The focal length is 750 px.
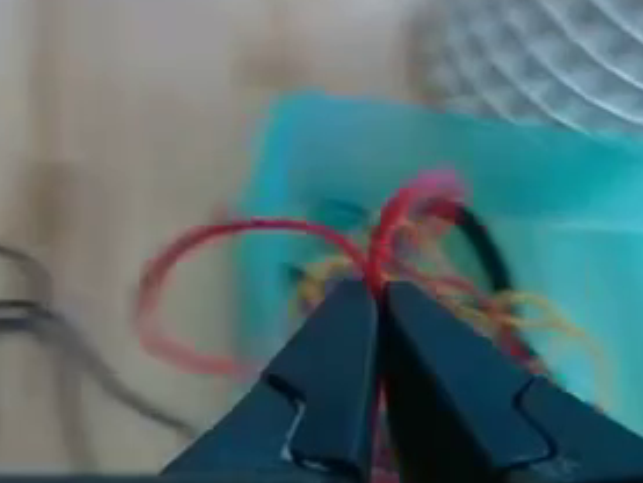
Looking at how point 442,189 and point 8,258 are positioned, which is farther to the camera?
point 442,189

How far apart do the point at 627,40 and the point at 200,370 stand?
194mm

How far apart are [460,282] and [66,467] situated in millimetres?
155

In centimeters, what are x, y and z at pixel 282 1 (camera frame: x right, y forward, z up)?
(-1.9, 35.5, 11.5)

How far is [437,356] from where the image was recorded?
8.1cm

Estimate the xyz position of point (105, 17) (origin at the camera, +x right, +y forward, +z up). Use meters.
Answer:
(-0.090, 0.312, 0.094)

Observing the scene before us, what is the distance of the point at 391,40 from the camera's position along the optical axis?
1.219 ft

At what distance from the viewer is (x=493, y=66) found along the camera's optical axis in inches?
12.44

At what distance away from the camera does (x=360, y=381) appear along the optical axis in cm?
7.5

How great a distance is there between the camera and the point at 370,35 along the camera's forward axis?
367mm

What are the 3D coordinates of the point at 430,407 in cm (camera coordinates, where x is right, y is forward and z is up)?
(1.1, 7.9, -1.7)

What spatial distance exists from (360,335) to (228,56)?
0.262 m

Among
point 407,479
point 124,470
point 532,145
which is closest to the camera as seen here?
point 407,479

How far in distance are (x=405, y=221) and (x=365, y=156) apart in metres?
0.038

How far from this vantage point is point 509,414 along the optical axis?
0.225 ft

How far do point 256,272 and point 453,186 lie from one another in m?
0.106

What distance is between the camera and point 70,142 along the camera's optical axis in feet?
0.931

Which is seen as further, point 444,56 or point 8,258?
point 444,56

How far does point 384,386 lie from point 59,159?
21.6 cm

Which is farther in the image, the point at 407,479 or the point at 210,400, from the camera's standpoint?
the point at 210,400

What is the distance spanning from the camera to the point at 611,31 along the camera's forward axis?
272 mm

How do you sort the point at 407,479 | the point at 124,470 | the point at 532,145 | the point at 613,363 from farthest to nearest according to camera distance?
the point at 613,363
the point at 532,145
the point at 124,470
the point at 407,479

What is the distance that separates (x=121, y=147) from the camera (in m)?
0.292
